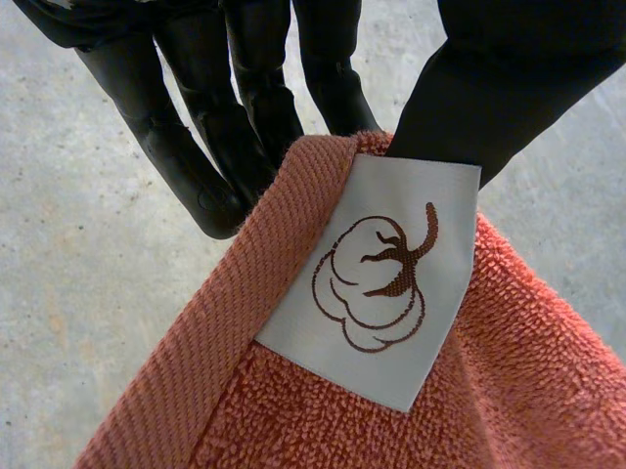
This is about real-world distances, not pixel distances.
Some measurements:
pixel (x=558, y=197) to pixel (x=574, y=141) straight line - 14cm
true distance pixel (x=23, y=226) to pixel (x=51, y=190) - 8cm
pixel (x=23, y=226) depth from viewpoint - 67cm
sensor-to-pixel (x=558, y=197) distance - 79cm
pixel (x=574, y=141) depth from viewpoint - 82cm
